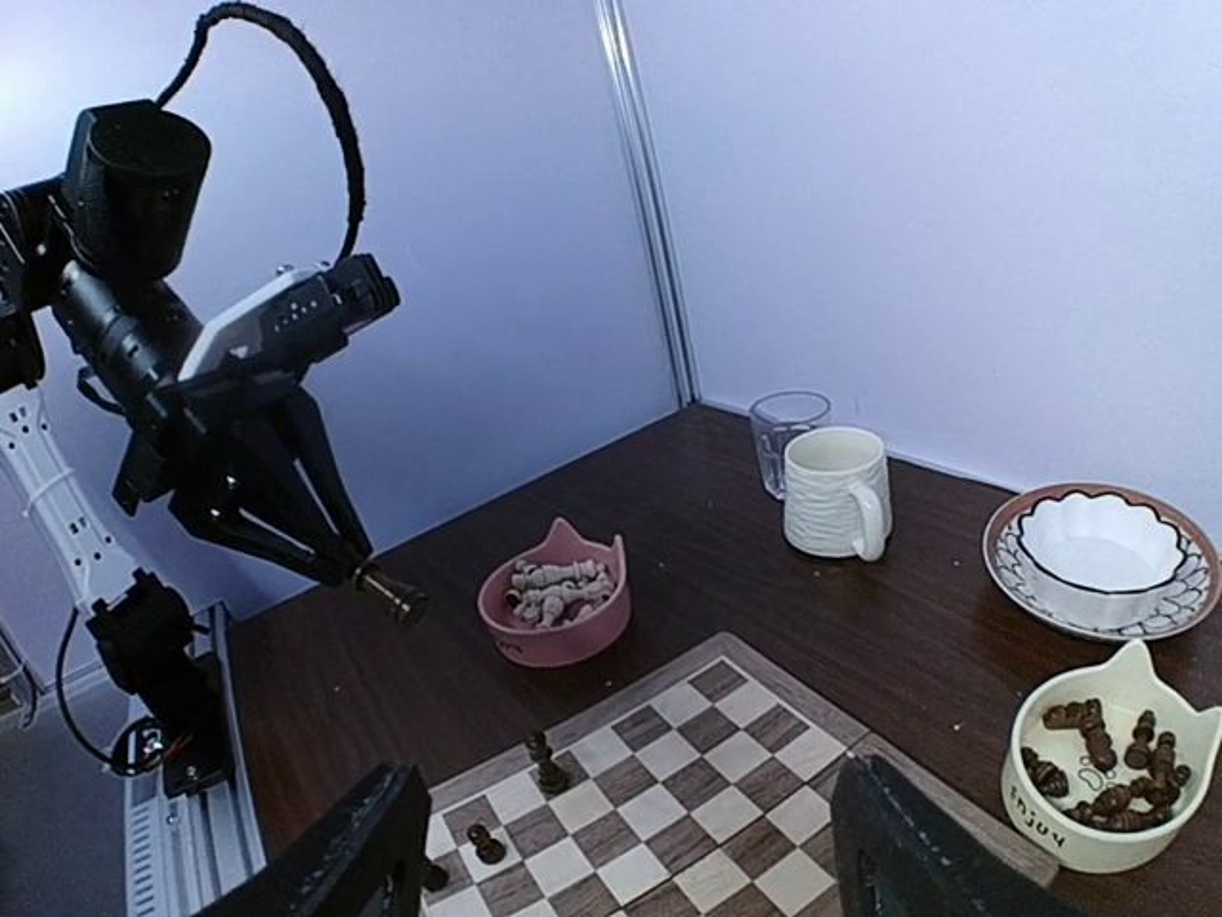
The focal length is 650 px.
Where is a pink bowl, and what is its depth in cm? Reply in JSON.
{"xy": [575, 640], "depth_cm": 48.4}
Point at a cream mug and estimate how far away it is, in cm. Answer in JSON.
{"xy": [837, 491], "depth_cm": 51.5}
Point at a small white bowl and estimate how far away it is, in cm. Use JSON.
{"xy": [1100, 558], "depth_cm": 41.7}
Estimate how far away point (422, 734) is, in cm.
44.5
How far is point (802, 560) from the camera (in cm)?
55.2
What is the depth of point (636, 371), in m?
0.95
